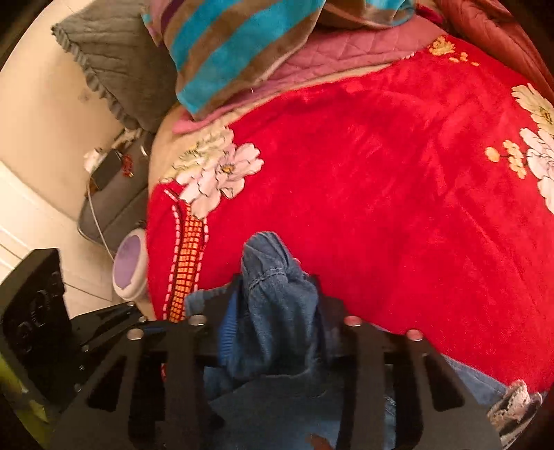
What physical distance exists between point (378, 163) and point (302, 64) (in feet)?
0.899

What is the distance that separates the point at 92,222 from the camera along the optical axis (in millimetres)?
559

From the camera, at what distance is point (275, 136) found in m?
0.228

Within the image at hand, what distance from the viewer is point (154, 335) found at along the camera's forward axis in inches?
2.78

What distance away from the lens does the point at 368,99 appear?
7.46 inches

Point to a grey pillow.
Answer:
(114, 59)

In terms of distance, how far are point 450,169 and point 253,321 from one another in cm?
18.1

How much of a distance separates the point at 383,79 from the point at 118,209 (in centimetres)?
77.1

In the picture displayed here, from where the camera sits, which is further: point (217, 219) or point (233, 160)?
point (233, 160)

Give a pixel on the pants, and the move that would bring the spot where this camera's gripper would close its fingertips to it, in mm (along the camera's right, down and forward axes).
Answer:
(267, 263), offset (-5, -19, -27)

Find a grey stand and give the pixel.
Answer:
[114,208]

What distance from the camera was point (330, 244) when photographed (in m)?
0.142

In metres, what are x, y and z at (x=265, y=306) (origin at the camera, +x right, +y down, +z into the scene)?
(-0.005, 0.035, 0.092)

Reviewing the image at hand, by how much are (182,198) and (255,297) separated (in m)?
0.176

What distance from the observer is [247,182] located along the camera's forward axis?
195 millimetres

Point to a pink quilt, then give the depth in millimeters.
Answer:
[346,55], 272 millimeters

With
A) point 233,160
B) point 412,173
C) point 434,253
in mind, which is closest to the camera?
point 434,253

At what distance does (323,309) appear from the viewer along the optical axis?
8.6 centimetres

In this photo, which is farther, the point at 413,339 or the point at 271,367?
the point at 271,367

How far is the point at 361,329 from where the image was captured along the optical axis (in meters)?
0.070

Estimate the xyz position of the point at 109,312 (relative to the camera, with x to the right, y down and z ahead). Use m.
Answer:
(-0.152, 0.077, 0.140)
